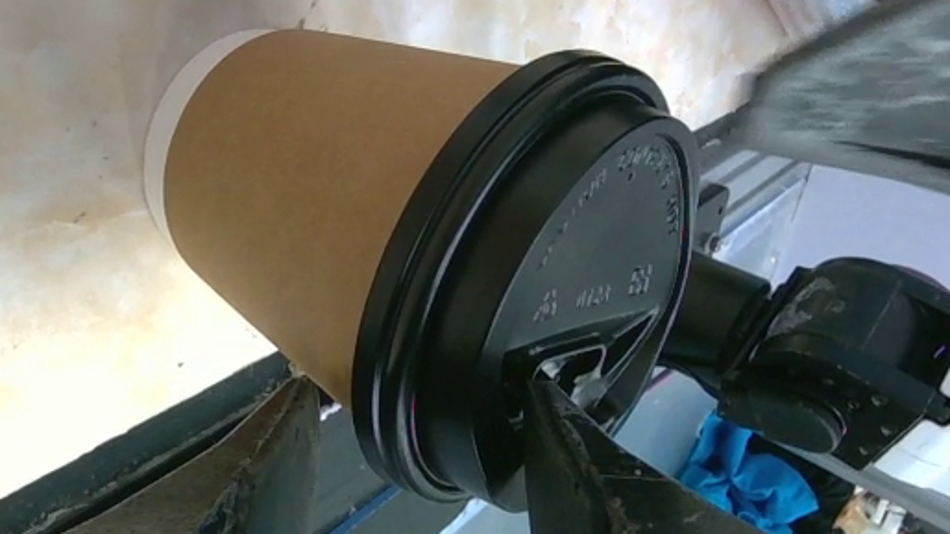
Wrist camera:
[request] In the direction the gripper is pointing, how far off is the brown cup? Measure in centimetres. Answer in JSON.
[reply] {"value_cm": 3.8}
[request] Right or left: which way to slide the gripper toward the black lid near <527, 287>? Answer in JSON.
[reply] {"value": "right"}
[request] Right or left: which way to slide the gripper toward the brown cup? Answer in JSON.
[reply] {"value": "left"}
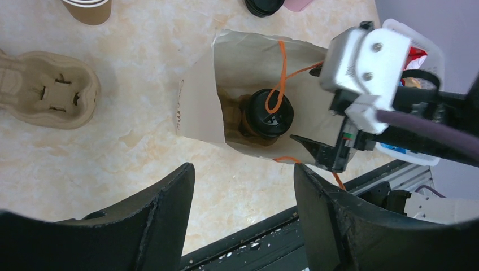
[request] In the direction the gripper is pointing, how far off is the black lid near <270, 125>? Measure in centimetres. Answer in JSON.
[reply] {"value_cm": 20.4}
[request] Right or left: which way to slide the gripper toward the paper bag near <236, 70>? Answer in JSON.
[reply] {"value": "left"}
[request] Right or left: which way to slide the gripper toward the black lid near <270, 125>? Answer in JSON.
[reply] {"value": "right"}
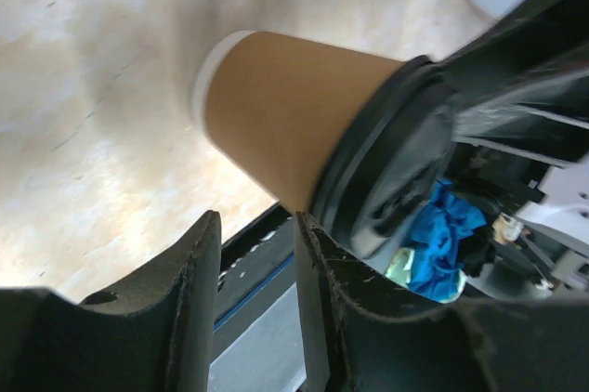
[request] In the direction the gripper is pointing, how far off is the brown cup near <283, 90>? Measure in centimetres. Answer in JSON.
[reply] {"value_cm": 4.5}
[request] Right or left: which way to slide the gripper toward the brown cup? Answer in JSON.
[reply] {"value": "right"}
